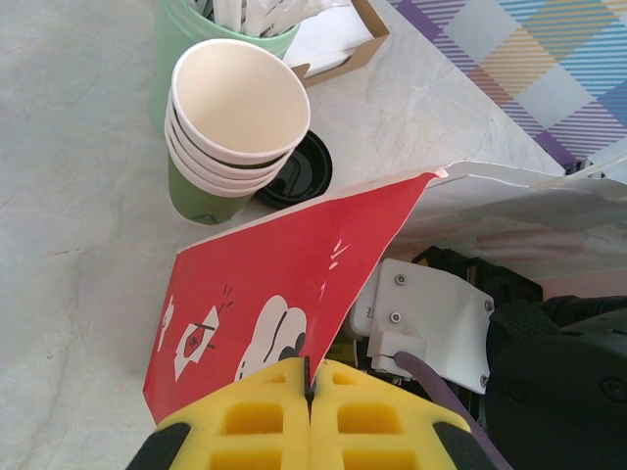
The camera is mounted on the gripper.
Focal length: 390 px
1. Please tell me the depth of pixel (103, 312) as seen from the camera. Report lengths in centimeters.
30.8 cm
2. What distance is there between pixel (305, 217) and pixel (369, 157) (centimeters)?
37.6 cm
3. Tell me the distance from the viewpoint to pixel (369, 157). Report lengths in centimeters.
48.2 cm
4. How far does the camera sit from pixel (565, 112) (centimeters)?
66.2 cm
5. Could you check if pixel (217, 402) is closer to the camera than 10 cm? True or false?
True
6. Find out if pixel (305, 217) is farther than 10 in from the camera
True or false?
False
